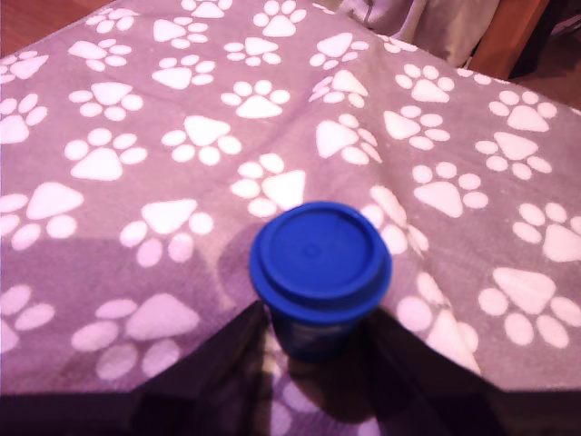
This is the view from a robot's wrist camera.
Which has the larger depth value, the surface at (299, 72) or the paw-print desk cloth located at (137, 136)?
The surface at (299, 72) lies farther out.
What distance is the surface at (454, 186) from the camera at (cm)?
I'd say 17.9 cm.
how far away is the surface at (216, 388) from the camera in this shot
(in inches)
Approximately 3.2 in.
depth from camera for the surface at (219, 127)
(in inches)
About 7.6 in from the camera.
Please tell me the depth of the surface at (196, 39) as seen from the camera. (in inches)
Approximately 9.5 in.
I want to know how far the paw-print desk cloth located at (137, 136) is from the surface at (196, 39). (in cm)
roughly 8.9 cm
